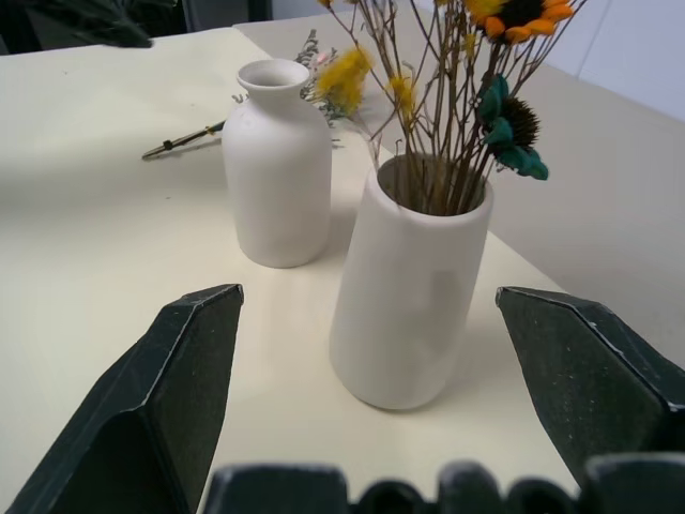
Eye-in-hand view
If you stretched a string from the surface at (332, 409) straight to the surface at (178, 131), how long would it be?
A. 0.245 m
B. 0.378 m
B
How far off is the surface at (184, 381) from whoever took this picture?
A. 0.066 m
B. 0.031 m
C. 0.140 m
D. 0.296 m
A
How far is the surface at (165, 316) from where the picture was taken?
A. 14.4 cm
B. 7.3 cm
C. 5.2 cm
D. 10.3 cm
B
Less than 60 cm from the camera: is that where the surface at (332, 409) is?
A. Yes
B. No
A
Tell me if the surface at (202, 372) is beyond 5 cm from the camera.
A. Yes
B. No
A
